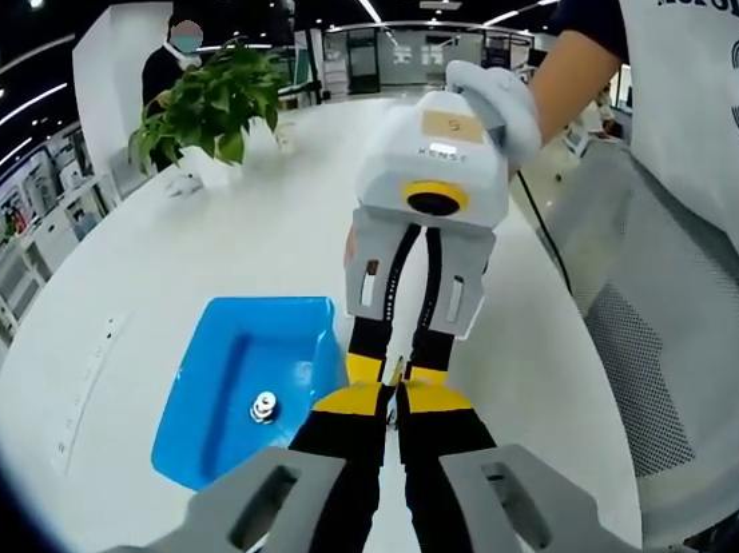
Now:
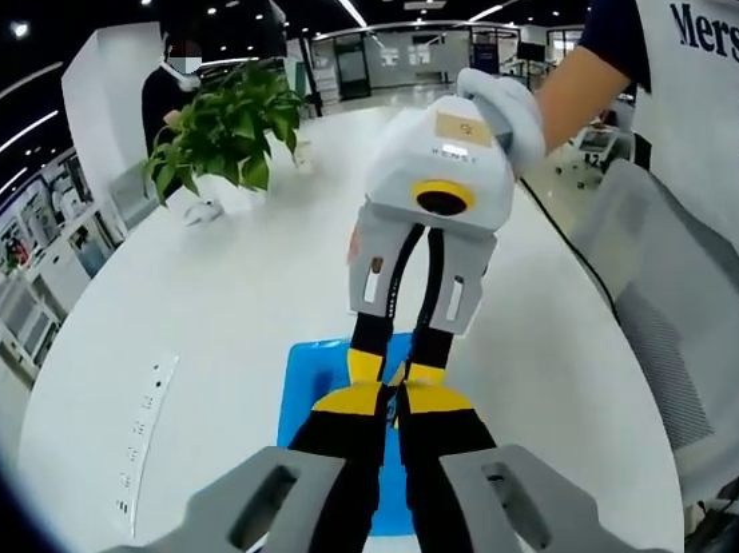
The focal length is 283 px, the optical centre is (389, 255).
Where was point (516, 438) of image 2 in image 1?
hidden
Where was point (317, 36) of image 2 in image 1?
[330, 29]
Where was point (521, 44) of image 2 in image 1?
[533, 51]
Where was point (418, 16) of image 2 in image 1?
[433, 16]
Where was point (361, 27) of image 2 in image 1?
[375, 22]
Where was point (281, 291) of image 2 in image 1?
[231, 258]
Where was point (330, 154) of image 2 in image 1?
[317, 138]
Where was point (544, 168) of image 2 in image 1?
[544, 176]
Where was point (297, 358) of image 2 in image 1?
[214, 314]
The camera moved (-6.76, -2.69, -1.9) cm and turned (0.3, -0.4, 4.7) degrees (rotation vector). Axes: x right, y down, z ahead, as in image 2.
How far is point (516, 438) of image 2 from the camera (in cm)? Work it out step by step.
In image 1: hidden, so can't triangulate
Depth by eye ~ 19.0 cm
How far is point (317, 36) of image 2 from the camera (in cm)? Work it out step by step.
In image 1: (330, 29)
Lens distortion: too large to triangulate
Depth by eye ~ 472.3 cm
